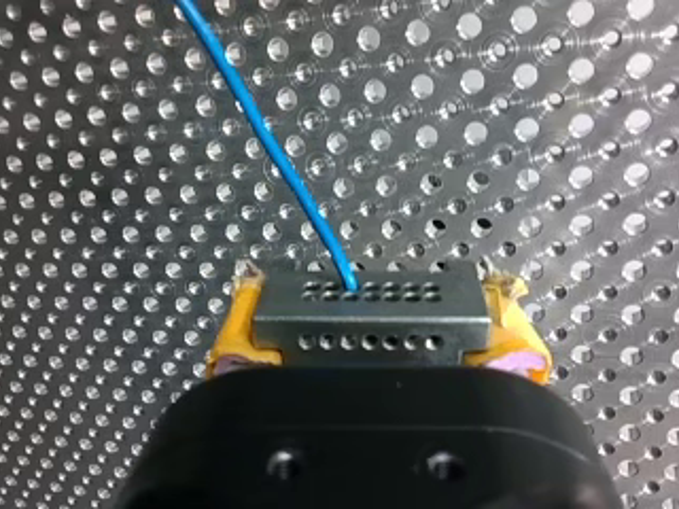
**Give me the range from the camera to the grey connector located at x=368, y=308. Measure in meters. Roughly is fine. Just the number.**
0.12

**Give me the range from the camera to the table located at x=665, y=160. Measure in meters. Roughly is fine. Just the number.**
0.23

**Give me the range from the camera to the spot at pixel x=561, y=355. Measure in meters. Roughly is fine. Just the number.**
0.28

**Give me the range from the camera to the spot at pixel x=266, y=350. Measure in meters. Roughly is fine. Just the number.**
0.12

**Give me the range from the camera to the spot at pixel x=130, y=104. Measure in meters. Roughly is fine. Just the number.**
0.30

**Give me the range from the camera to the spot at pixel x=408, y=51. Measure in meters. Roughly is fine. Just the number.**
0.25

